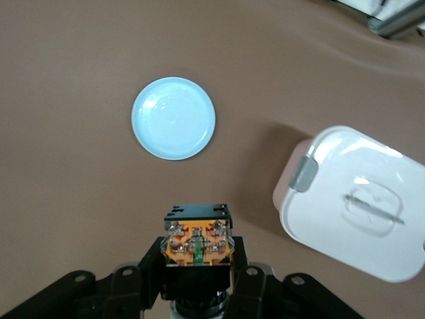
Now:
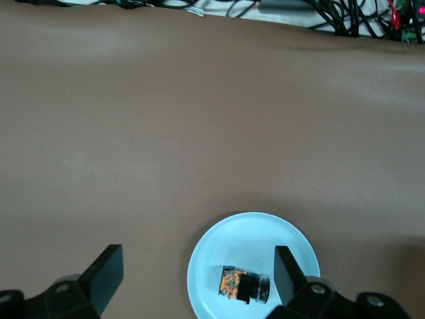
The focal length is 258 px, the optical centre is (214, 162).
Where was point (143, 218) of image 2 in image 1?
[112, 67]
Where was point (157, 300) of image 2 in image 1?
[111, 120]
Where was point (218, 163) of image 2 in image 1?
[169, 43]
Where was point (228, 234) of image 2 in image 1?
[164, 90]
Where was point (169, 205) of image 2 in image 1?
[130, 63]
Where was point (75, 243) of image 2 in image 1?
[63, 71]
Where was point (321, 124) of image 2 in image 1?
[244, 36]
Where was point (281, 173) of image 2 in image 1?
[209, 61]
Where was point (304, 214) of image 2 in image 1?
[216, 91]
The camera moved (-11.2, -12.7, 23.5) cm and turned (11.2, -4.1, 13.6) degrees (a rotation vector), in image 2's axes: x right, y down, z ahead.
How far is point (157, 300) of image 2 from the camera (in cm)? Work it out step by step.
Match in image 1: (111, 120)
Lens distortion: small
With the camera's turn undone = (111, 120) rotated by (-11.2, 4.1, -13.6) degrees = (131, 193)
Disparity in y = 193 - 300 = -107 px
Pixels from centre = 193 - 162 = 31 px
Depth = (focal length * move down - pixels from centre * move ahead) / disparity = (258 * (-12.7) - 31 * 23.5) / (-107) = (-3276.6 - 728.5) / (-107) = -4005.1 / (-107) = 37.4 cm
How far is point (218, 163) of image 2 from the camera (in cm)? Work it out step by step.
Match in image 1: (169, 43)
Lens distortion: small
With the camera's turn undone = (169, 43) rotated by (-11.2, 4.1, -13.6) degrees = (171, 111)
Disparity in y = 111 - 163 = -52 px
Pixels from centre = 111 - 162 = -51 px
Depth = (focal length * move down - pixels from centre * move ahead) / disparity = (258 * (-12.7) - (-51) * 23.5) / (-52) = (-3276.6 - (-1198.5)) / (-52) = -2078.1 / (-52) = 40.0 cm
